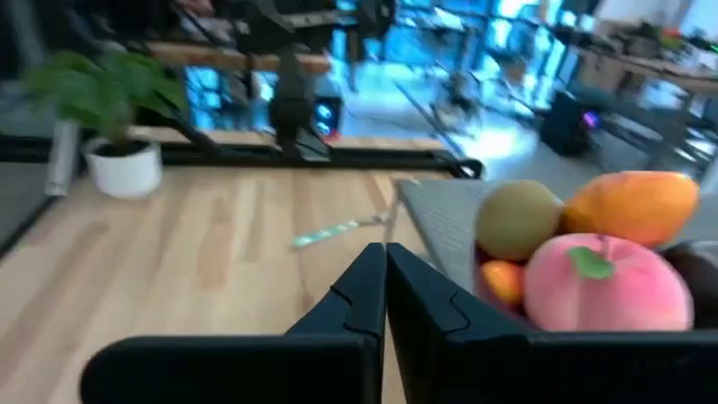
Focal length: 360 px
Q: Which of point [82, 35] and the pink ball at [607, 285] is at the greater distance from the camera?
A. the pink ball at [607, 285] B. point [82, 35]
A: B. point [82, 35]
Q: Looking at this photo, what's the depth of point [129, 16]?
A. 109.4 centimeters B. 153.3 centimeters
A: B. 153.3 centimeters
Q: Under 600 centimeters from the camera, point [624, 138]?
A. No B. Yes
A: B. Yes
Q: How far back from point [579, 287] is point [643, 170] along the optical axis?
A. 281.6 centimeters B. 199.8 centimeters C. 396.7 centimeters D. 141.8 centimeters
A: A. 281.6 centimeters
